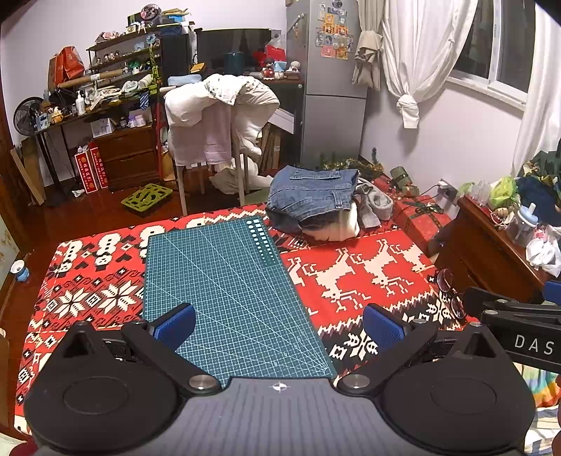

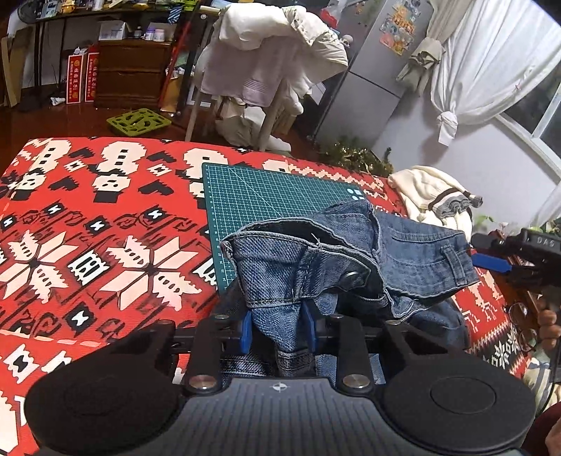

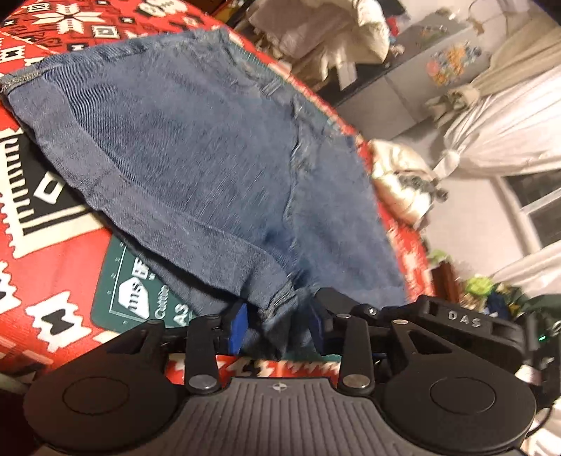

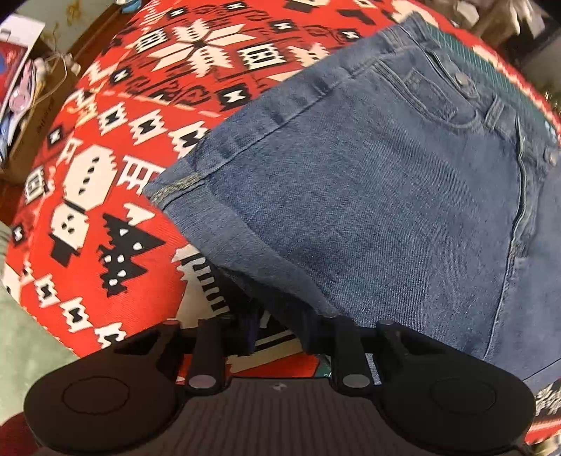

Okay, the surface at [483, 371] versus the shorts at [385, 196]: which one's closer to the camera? Pretty sure it's the surface at [483, 371].
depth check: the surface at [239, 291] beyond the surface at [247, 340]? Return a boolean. true
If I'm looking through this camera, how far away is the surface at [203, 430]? Maybe 45 mm.
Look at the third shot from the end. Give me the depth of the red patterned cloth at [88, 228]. It's roughly 217 mm from the lens.
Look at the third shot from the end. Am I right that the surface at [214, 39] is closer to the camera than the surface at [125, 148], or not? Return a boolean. false
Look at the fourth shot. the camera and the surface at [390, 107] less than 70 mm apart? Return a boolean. false
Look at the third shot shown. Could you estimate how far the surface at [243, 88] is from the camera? It's 265 mm away.
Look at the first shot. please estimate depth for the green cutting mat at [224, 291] About 460 mm.
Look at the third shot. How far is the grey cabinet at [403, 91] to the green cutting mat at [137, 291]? I'd say 1888 mm.
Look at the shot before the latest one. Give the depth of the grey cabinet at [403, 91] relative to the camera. It's about 1398 mm away.
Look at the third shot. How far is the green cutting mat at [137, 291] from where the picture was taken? 129 mm from the camera.
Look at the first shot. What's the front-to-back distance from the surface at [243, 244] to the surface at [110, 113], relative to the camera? The surface at [110, 113] sits 952 mm further back.
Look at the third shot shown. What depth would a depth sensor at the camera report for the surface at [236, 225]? Its depth is about 190 mm.
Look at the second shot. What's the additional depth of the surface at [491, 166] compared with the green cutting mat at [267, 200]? By about 719 mm.
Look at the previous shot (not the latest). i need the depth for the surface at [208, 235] About 163 mm from the camera.
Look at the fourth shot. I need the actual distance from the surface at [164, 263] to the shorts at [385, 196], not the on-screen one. 157 mm
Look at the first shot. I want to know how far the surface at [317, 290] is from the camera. That's 466 mm.
